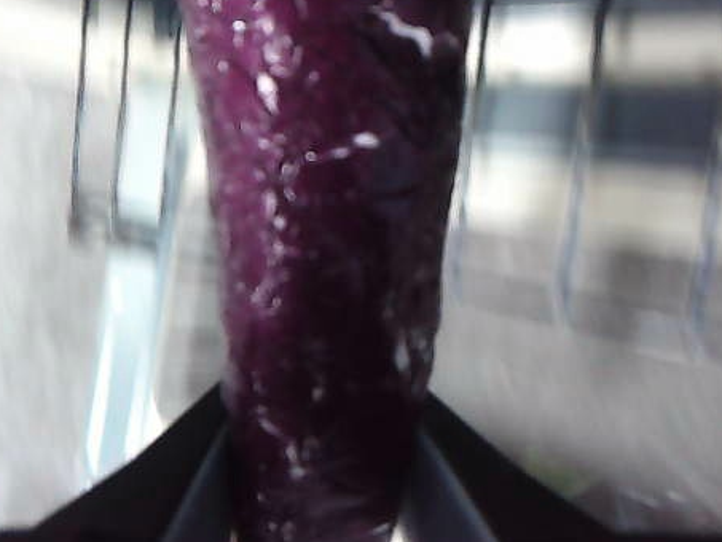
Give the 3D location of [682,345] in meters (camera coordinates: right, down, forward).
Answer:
(0.086, 0.020, 0.200)

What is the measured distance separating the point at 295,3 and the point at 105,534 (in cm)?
5.5

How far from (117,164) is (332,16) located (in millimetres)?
281

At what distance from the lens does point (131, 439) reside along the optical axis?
12.83 inches

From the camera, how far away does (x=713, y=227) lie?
19.5 centimetres

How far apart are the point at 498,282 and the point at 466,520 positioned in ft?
0.488

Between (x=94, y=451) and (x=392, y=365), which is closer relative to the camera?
(x=392, y=365)

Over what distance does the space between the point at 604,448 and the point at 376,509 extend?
12.7cm

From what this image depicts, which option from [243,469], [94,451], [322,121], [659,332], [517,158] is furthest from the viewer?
[94,451]

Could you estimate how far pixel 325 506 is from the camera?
0.101 meters

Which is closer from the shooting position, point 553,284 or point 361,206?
point 361,206

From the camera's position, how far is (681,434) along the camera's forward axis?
0.201 meters

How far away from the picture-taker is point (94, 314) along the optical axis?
34.0 cm

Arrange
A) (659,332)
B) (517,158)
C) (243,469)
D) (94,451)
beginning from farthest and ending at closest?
(94,451), (517,158), (659,332), (243,469)

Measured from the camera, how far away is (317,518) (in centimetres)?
10.2

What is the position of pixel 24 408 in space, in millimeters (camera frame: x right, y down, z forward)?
(-178, 73, 374)

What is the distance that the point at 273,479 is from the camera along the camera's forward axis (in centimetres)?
9.9

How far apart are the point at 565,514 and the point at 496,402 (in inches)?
5.65

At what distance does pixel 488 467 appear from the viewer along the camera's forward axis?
0.320ft

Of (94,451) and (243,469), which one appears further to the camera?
(94,451)

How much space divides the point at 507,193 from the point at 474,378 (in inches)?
2.35

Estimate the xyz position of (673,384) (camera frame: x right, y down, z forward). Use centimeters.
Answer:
(8.4, 3.1, 20.1)

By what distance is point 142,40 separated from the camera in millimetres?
240
